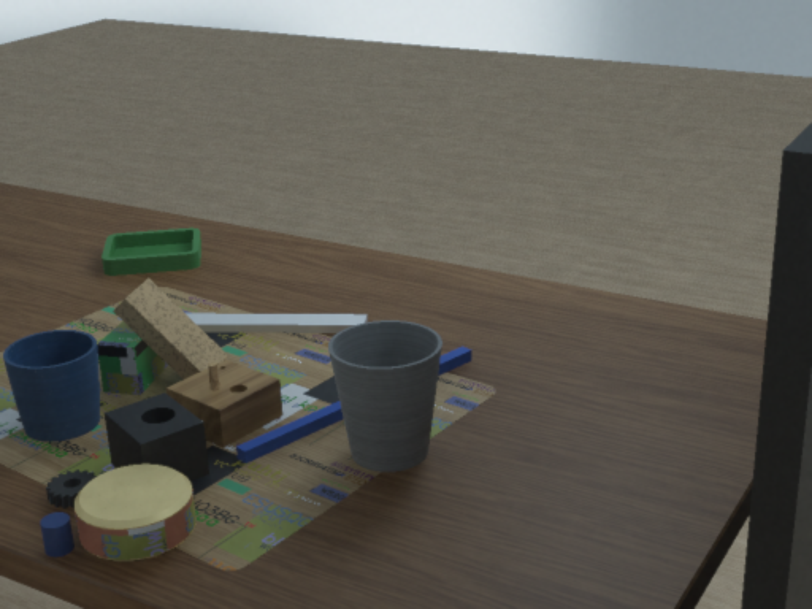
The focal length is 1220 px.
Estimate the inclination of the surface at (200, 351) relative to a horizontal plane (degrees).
around 46 deg
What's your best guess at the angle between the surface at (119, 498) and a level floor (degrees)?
around 0 deg
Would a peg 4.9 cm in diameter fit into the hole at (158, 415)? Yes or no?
no
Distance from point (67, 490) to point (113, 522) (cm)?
around 10.2 cm
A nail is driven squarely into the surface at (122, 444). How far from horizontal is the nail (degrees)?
around 0 deg
